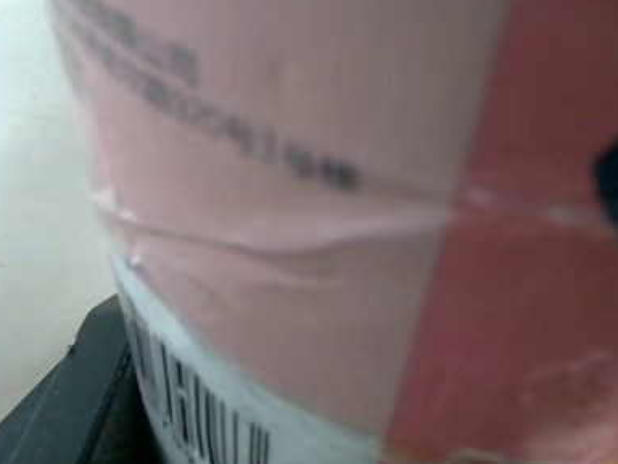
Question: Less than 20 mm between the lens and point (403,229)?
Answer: nope

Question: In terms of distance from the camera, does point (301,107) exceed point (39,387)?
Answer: nope

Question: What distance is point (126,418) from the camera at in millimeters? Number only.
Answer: 66

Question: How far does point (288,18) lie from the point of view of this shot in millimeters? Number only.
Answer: 42

